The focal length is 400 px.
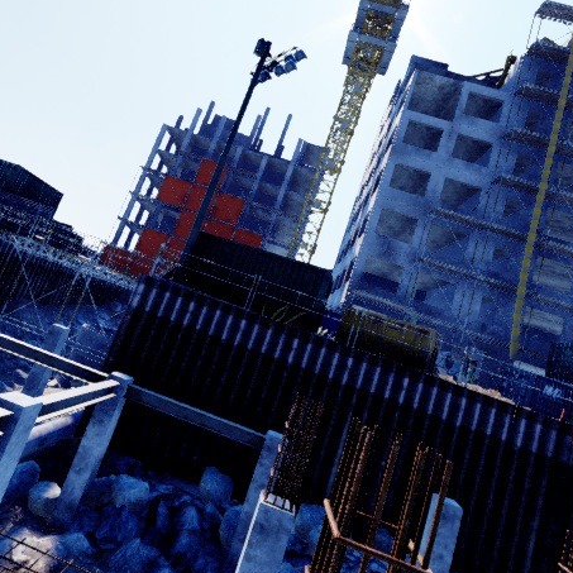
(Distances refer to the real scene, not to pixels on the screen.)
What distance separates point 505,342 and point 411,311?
6481 mm

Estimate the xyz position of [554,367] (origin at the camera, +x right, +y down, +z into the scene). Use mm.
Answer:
(16864, 4967, 27227)

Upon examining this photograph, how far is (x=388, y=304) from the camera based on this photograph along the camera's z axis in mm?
29263

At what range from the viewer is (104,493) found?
40.0 ft

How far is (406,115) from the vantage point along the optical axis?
32.9 m

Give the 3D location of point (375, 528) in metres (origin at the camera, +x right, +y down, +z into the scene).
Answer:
(0.46, 1.26, 2.29)

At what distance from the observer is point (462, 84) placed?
110 feet

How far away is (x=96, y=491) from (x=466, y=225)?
97.3 feet

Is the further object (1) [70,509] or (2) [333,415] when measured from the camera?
(2) [333,415]

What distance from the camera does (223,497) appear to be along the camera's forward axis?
13.5 meters

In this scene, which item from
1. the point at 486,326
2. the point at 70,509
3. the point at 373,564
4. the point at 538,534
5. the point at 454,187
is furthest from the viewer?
the point at 454,187

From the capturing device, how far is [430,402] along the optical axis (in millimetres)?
14528

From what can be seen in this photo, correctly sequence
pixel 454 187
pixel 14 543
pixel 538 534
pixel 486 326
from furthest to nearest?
pixel 454 187 > pixel 486 326 > pixel 538 534 > pixel 14 543

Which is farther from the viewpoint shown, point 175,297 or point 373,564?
point 175,297

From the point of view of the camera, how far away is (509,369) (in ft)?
87.9

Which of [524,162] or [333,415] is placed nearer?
[333,415]

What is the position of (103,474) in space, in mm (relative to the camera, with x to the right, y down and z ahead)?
(-5927, 6004, 13205)

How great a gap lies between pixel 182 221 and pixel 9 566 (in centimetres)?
4732

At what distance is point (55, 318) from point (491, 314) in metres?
34.5

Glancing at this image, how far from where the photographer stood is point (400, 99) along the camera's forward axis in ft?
124

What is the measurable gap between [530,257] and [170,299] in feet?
84.1

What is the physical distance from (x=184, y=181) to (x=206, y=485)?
47913 millimetres

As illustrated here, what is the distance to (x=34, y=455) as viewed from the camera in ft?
46.6
